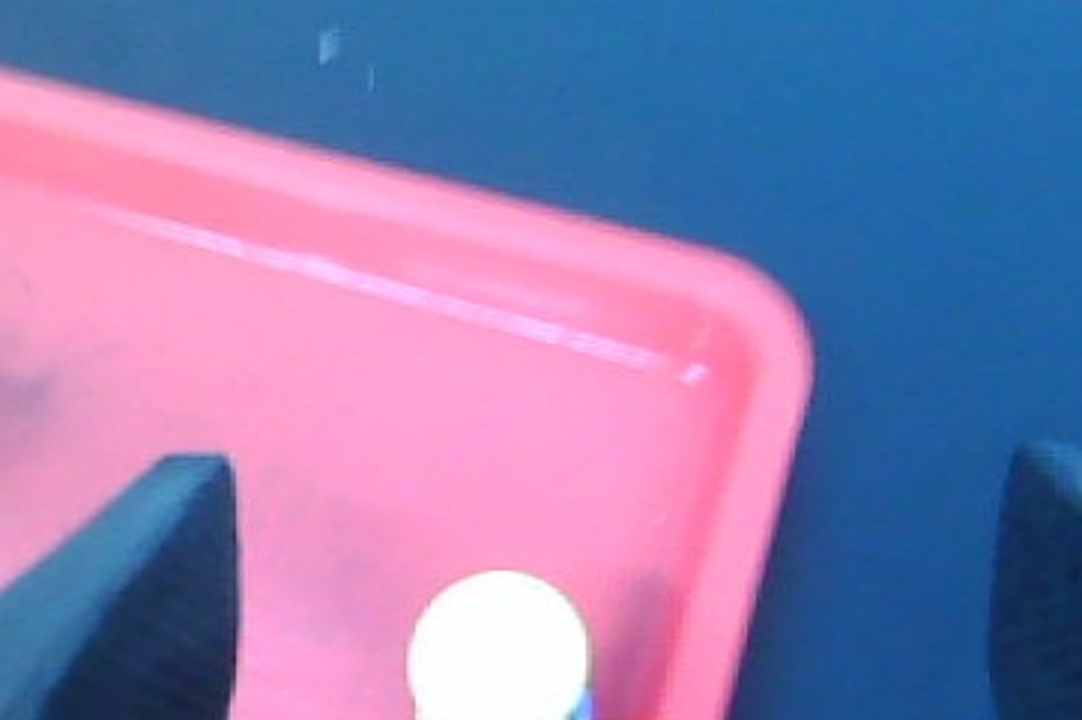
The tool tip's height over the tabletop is 29.4 cm.
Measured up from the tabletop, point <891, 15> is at 0.0 cm.
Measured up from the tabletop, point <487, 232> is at 3.2 cm.
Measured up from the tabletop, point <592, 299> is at 1.8 cm.
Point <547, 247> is 3.1 cm above the tabletop.
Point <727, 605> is 3.3 cm above the tabletop.
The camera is 41.1 cm above the tabletop.
